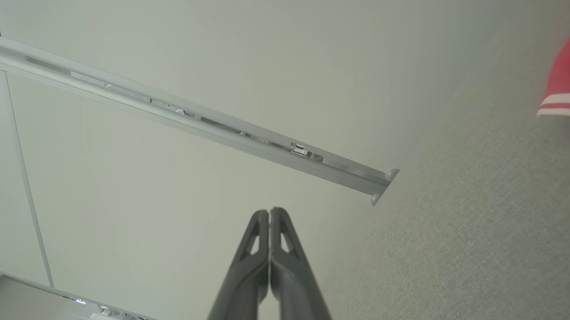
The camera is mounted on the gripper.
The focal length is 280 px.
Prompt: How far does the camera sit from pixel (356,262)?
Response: 43.0 centimetres

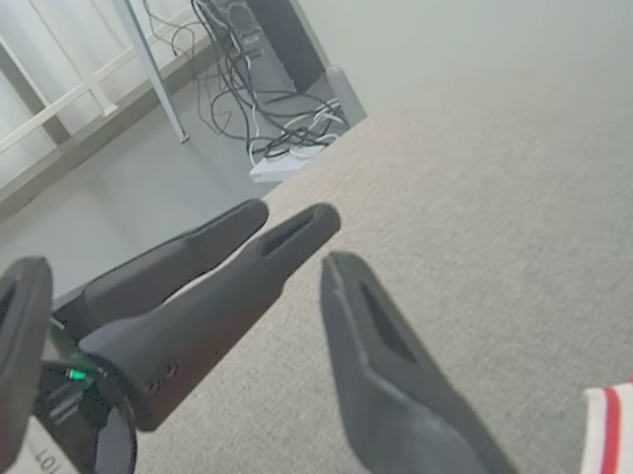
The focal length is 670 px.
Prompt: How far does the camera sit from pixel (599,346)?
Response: 28.5 centimetres

